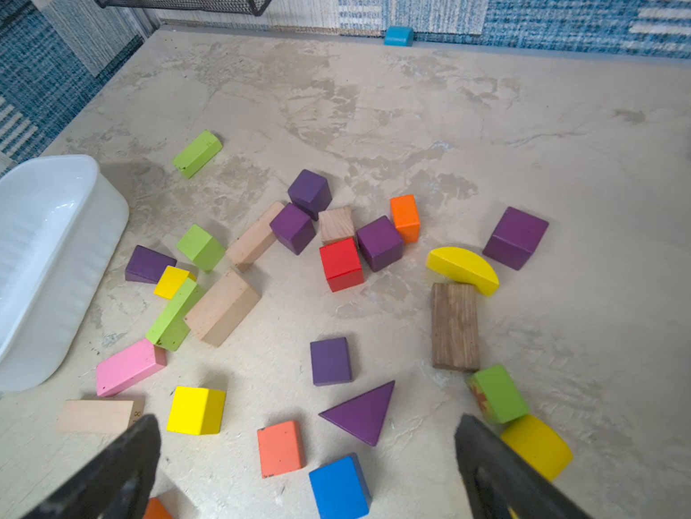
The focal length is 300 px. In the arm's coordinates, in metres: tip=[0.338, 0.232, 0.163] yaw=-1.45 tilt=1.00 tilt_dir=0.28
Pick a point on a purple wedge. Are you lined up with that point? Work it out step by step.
Purple wedge: at (362, 411)
Spot straight below the gripper: (357, 446)
Gap right in the image ≈ 0.008 m
Gap up in the image ≈ 0.018 m
Image right, in the arm's axes = (cos(yaw), sin(yaw)) = (cos(-1.45), sin(-1.45)) = (0.121, -0.993)
Image up, in the arm's axes = (-sin(yaw), cos(yaw)) = (0.993, 0.121)
Move = gap right · image right + gap up · image up = 0.008 · (0.121, -0.993) + 0.018 · (0.993, 0.121) = (0.019, -0.006) m
Target = tip + move = (0.338, 0.232) + (0.019, -0.006) = (0.357, 0.226) m
Length of the move = √(0.019² + (-0.006)²) = 0.01992 m
Lined up (within 0.02 m)? 0.01992 < 0.02, so yes
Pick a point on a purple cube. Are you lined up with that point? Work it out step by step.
Purple cube: at (329, 362)
Spot straight below the gripper: (357, 446)
Gap right in the image ≈ -0.016 m
Gap up in the image ≈ 0.053 m
Image right, in the arm's axes = (cos(yaw), sin(yaw)) = (cos(-1.45), sin(-1.45)) = (0.121, -0.993)
Image up, in the arm's axes = (-sin(yaw), cos(yaw)) = (0.993, 0.121)
Move = gap right · image right + gap up · image up = -0.016 · (0.121, -0.993) + 0.053 · (0.993, 0.121) = (0.051, 0.022) m
Target = tip + move = (0.338, 0.232) + (0.051, 0.022) = (0.389, 0.254) m
Length of the move = √(0.051² + 0.022²) = 0.056 m
Lined up (within 0.02 m)? 0.056 ≥ 0.02, so no
